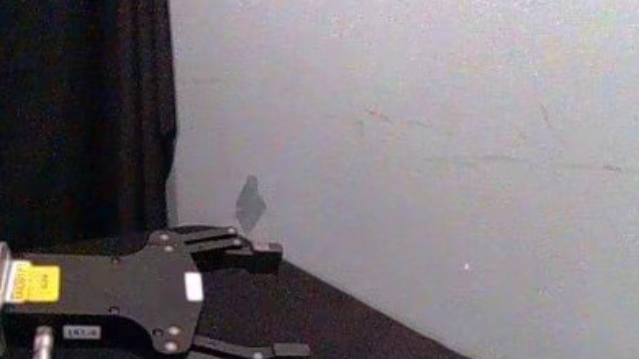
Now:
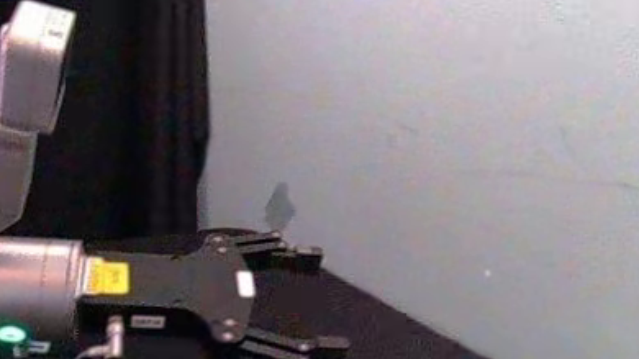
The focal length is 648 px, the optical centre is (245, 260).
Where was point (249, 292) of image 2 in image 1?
[198, 296]
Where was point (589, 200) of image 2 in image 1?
[571, 185]
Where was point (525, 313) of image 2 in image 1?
[506, 309]
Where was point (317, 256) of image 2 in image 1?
[276, 253]
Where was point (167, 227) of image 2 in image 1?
[136, 226]
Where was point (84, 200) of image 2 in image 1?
[47, 201]
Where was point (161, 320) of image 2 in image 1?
[96, 330]
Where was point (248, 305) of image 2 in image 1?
[195, 311]
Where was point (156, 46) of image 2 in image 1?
[118, 38]
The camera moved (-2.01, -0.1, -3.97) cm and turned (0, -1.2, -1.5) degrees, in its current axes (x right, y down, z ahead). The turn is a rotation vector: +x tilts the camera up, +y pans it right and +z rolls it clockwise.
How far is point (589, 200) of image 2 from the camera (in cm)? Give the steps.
Same point in image 1: (571, 185)
Lens distortion: small
Without the rotation = (571, 185) rotated by (0, 1.2, 1.5) degrees = (590, 193)
Shift in y = 193 - 200 = -7 px, too small to triangulate
Depth by eye: about 47.8 cm
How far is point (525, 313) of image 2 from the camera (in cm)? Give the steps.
Same point in image 1: (506, 309)
Lens distortion: small
Without the rotation = (506, 309) rotated by (0, 1.2, 1.5) degrees = (521, 316)
Shift in x = 521 - 525 = -4 px, too small to triangulate
Depth by eye: about 54.4 cm
